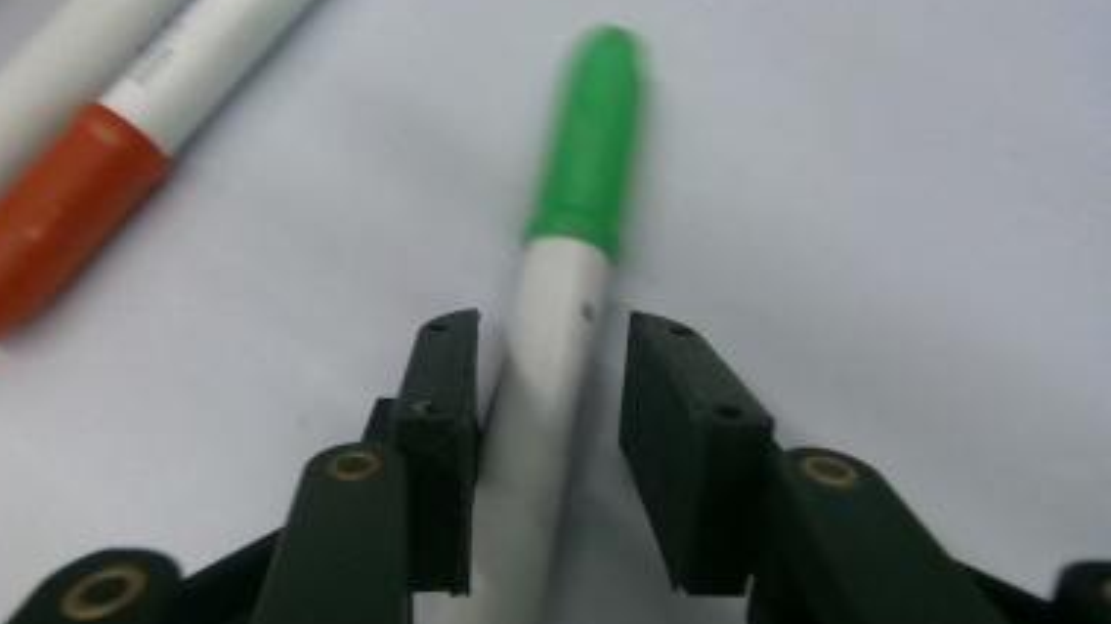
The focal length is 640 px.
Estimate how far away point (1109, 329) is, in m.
0.118
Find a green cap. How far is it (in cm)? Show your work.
Position in the image: (596, 133)
Edges: (558, 130), (630, 145)
Size in pixels = sqrt((630 - 558)**2 + (145 - 130)**2) = 74 px
True size ~ 1.4 cm
Distance = focal length * true size / size in pixels = 640 * 1.4 / 74 = 12.1 cm
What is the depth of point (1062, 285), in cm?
12.0
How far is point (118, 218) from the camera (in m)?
0.117
